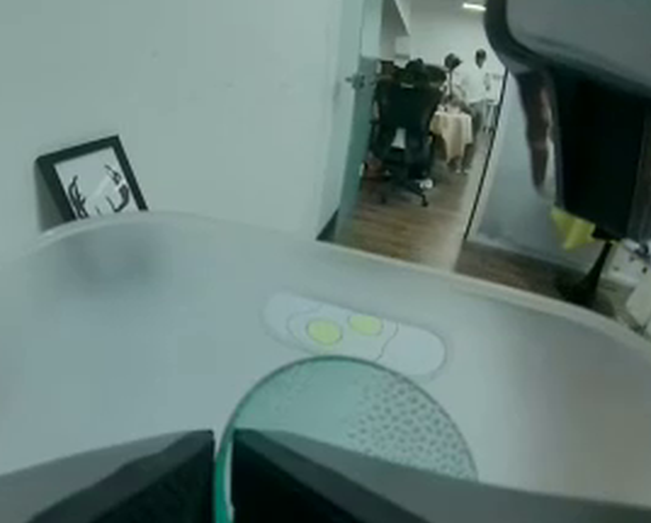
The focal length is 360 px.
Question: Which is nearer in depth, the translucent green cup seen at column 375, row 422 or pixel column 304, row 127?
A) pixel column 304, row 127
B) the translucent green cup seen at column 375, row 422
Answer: B)

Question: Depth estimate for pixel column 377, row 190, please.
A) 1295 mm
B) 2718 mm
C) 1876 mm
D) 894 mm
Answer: B)

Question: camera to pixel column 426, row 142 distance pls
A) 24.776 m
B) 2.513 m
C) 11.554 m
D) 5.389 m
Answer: B)

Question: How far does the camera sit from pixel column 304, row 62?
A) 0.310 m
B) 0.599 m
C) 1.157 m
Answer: C)

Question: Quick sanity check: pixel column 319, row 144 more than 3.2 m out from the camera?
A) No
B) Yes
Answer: A)

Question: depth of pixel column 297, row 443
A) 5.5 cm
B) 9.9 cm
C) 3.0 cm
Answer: B)

